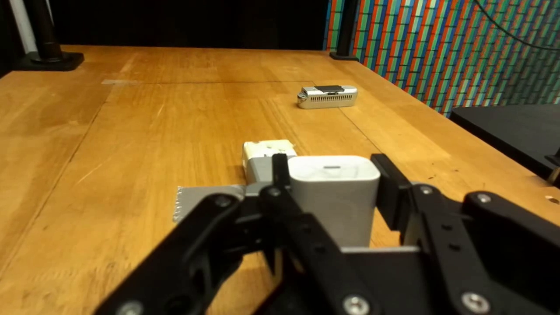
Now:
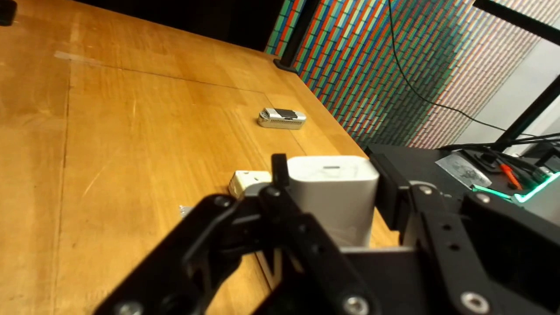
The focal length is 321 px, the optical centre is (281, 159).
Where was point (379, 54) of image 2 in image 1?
[470, 24]
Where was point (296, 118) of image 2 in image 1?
[343, 91]
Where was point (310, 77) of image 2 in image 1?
[386, 70]
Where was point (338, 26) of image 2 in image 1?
[406, 5]
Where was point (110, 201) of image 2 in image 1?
[102, 187]
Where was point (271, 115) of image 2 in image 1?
[309, 93]
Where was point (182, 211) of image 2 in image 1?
[178, 192]
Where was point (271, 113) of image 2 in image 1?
[309, 91]
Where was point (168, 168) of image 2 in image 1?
[177, 154]
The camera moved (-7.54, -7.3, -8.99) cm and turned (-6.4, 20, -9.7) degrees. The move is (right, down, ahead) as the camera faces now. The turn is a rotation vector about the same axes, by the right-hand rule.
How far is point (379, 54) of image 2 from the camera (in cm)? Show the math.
Same point in image 1: (470, 24)
Lens distortion: small
Without the rotation = (470, 24) rotated by (6.4, -20, 9.7) degrees = (366, 24)
Shift in y = 24 - 54 = -30 px
Pixels from centre = 24 - 159 = -135 px
Depth = (focal length · move down - pixels from centre · move ahead) / shift = (321 · (-7.3) - (-135) · (-8.99)) / (-30) = (-2343.3 - 1213.65) / (-30) = -3556.95 / (-30) = 118.6 cm
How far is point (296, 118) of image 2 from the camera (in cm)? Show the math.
Same point in image 1: (343, 91)
Lens distortion: small
Without the rotation = (343, 91) rotated by (6.4, -20, 9.7) degrees = (244, 56)
Shift in y = 56 - 118 = -62 px
Pixels from centre = 56 - 159 = -103 px
Depth = (focal length · move down - pixels from centre · move ahead) / shift = (321 · (-7.3) - (-103) · (-8.99)) / (-62) = (-2343.3 - 925.97) / (-62) = -3269.27 / (-62) = 52.7 cm
